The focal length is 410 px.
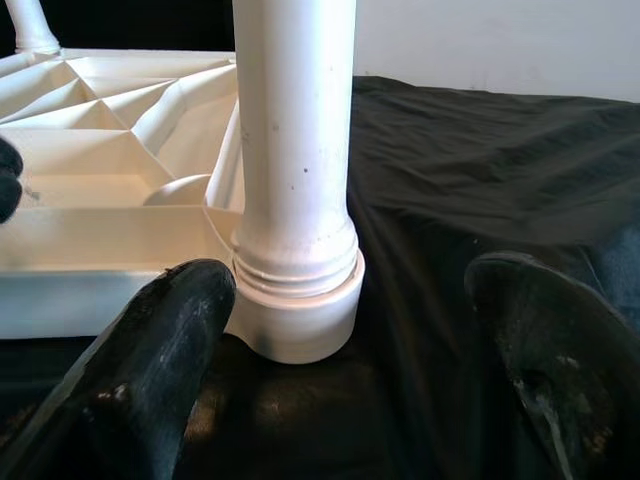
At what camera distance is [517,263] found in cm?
8.4

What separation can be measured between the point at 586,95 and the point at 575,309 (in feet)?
2.045

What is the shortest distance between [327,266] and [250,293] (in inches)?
1.22

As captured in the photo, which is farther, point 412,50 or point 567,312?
point 412,50

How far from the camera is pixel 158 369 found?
0.063m

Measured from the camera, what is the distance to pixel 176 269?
0.088 metres

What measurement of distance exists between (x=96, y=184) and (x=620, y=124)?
0.561 m

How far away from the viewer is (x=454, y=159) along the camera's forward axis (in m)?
0.389

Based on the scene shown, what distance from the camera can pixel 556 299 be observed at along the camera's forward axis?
0.072m

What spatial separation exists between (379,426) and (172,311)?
0.368 ft

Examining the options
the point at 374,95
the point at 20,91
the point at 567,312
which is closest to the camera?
the point at 567,312

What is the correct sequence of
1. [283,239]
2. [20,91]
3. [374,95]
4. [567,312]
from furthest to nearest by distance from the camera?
[374,95], [20,91], [283,239], [567,312]

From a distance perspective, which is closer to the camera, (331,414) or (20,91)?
(331,414)

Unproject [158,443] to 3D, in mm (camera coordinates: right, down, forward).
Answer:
(-25, 33, 64)

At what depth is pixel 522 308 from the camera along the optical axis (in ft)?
0.259

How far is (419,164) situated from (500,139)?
11.9cm

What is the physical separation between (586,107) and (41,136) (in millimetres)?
612

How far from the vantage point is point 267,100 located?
11.6cm

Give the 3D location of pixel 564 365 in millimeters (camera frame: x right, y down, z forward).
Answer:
(40, 22, 66)

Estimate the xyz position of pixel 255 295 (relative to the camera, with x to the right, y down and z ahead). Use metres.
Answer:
(-0.024, 0.023, 0.151)

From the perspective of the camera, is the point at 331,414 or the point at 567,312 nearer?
the point at 567,312

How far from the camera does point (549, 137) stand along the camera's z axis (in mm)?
438

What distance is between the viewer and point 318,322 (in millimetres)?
154
